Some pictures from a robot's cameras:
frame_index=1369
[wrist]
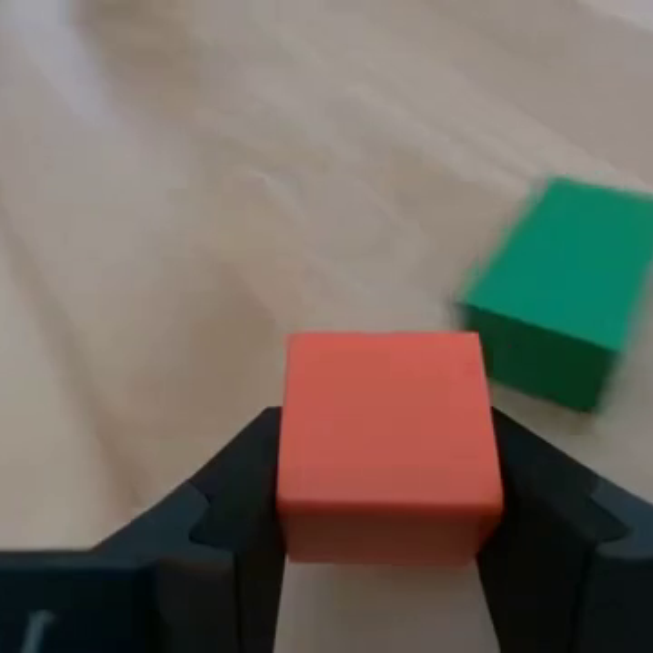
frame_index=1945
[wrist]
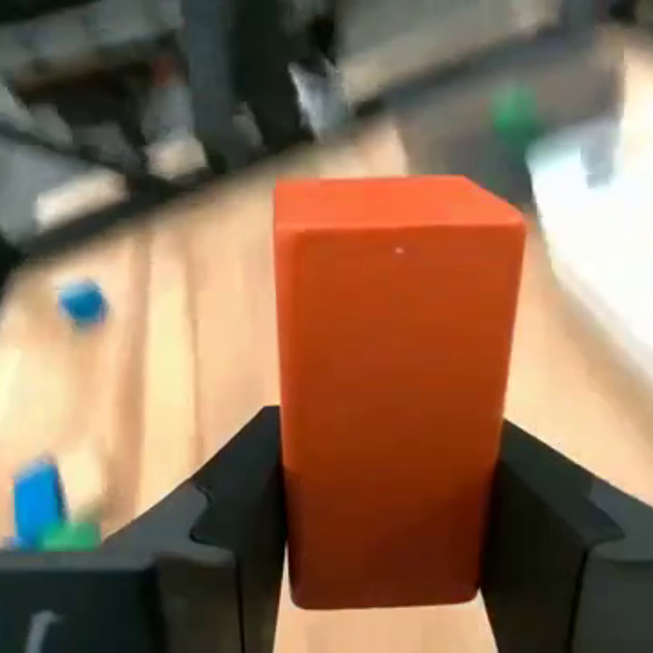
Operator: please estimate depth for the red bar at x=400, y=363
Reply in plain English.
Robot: 2.8 in, roughly.
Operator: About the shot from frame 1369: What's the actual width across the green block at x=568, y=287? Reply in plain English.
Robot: Best guess: 1.1 in.
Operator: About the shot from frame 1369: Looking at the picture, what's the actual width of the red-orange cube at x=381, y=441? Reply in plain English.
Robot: The red-orange cube at x=381, y=441: about 1.2 in.
